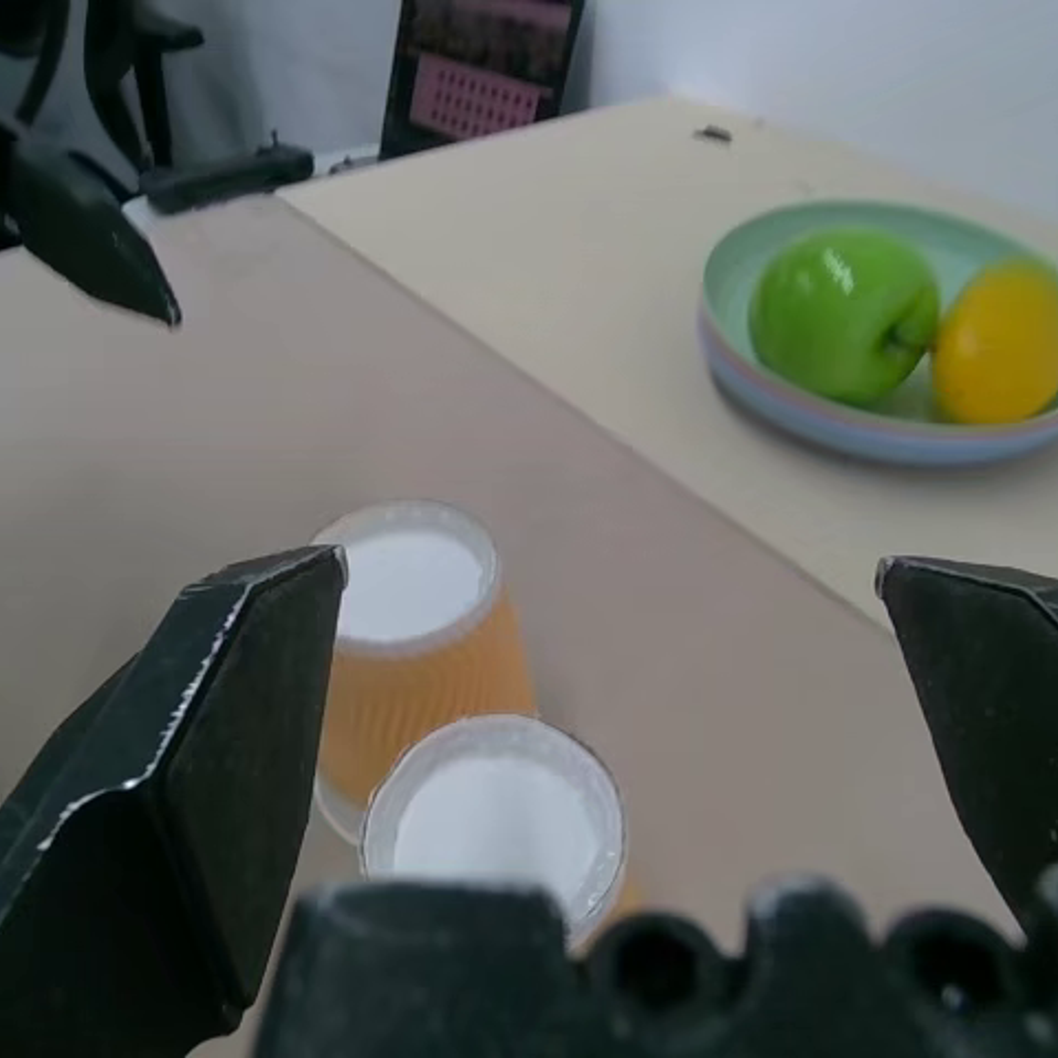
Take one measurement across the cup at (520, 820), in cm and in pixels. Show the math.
Physical size: about 5.0 cm
Edges: (387, 776), (624, 854)
Size in the image = sqrt((624 - 387)^2 + (854 - 776)^2) = 250 px
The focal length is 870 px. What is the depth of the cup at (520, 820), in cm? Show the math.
Distance from the camera = focal length * physical size / size in the image = 870 * 5.0 / 250 = 17.4 cm
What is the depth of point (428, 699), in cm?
21.3
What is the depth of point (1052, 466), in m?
0.405
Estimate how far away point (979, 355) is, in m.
0.369
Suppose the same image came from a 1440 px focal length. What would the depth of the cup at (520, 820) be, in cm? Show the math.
Distance from the camera = focal length * physical size / size in the image = 1440 * 5.0 / 250 = 28.8 cm
